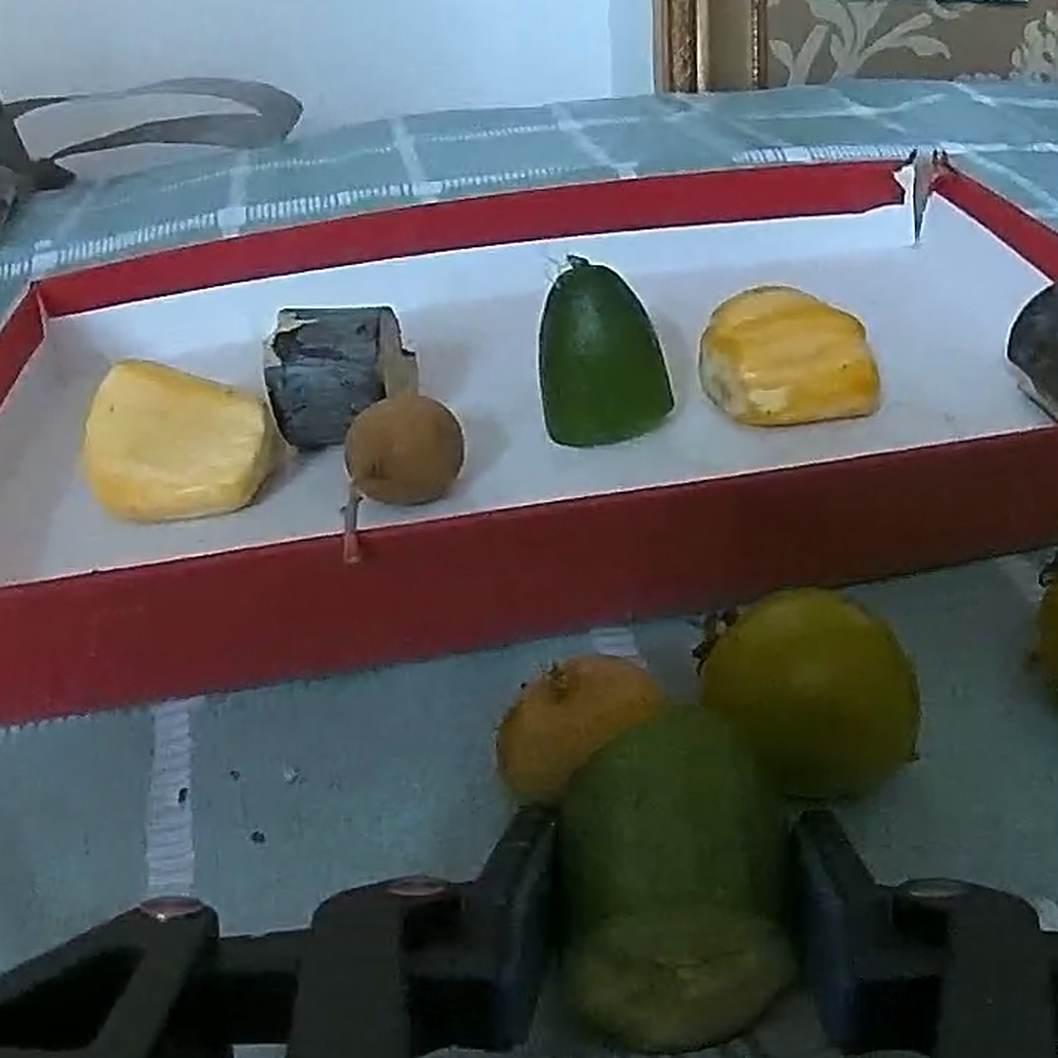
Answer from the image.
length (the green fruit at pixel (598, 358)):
5 centimeters
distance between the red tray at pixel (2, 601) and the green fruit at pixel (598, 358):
15 centimeters
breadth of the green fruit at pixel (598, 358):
3 centimeters
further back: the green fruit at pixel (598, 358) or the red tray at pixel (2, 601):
the green fruit
